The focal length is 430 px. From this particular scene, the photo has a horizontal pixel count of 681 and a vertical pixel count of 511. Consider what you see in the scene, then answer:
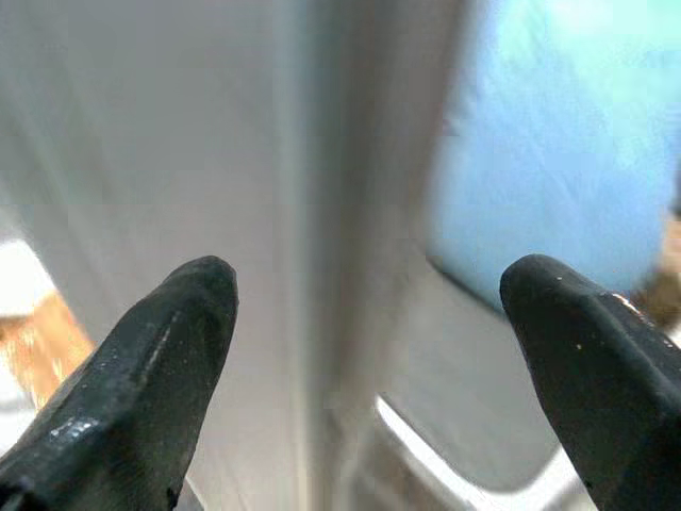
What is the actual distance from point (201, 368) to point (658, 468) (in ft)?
0.241

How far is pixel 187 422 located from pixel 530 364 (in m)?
0.070

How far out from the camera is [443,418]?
474 millimetres

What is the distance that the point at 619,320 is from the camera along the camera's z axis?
0.227ft

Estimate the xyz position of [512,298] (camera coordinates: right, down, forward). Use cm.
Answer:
(4.0, 1.1, 10.1)

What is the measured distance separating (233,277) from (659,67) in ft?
1.643

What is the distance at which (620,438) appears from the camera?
6.6cm

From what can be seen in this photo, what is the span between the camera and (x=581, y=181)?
0.477m

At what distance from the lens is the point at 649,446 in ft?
0.200

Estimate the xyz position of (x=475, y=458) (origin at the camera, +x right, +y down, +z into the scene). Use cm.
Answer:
(13.8, 21.6, 45.2)

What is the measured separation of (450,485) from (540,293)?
420 mm

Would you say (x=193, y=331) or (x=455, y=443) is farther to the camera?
(x=455, y=443)

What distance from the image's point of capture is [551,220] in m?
0.504

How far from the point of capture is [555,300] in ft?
0.267

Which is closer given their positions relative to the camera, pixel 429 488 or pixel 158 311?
pixel 158 311

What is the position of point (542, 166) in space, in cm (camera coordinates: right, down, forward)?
(23.0, -9.8, 49.9)

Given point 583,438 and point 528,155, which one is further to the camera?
point 528,155

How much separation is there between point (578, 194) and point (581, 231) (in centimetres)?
4.2

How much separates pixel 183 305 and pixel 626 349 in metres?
0.071

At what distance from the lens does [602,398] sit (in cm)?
6.9

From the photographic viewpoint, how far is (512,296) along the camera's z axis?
101 millimetres
